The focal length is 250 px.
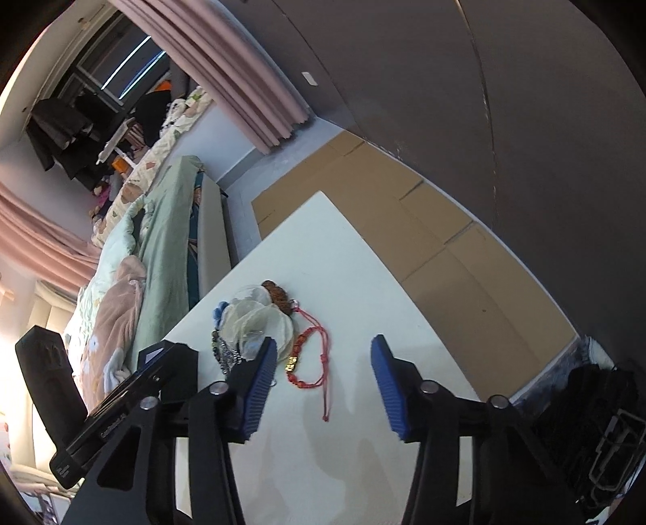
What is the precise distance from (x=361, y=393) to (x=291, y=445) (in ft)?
0.291

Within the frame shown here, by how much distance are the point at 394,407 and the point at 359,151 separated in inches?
47.00

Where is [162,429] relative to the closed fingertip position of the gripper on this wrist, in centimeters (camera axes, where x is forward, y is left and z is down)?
(-6.9, 5.6, 1.6)

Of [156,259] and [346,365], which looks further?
[156,259]

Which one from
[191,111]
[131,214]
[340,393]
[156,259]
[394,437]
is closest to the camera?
[394,437]

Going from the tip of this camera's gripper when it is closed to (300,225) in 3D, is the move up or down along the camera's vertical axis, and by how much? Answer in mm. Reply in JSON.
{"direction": "up", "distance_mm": 103}

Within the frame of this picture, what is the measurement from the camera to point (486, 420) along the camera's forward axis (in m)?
0.062

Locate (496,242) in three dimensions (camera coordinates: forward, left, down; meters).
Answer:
(0.582, -0.498, -0.099)

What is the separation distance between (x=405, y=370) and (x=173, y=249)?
0.822 m

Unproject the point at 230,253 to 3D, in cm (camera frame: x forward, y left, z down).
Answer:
(120.4, 46.9, -11.7)

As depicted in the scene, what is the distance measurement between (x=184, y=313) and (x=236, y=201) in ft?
3.610

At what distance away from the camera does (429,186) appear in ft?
2.573

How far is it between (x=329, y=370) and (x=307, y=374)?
25mm

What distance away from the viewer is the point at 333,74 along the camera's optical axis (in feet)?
2.451

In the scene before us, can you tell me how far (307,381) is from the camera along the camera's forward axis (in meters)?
0.219

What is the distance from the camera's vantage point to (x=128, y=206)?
4.573ft

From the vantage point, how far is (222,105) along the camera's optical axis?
1127 millimetres

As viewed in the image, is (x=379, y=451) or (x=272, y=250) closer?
(x=379, y=451)

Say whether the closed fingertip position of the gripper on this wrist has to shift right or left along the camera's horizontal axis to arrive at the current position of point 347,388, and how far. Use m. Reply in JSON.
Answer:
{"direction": "right", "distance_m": 0.020}

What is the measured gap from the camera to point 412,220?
767mm

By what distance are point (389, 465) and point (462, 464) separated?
0.188 ft

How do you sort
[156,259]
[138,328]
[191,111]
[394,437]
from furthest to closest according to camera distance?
1. [191,111]
2. [156,259]
3. [138,328]
4. [394,437]

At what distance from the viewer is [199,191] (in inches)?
47.07

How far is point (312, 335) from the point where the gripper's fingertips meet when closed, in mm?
112

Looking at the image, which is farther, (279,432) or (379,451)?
(279,432)

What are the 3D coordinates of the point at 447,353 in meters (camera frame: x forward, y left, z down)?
(0.164, -0.093, 0.057)

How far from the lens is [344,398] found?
193mm
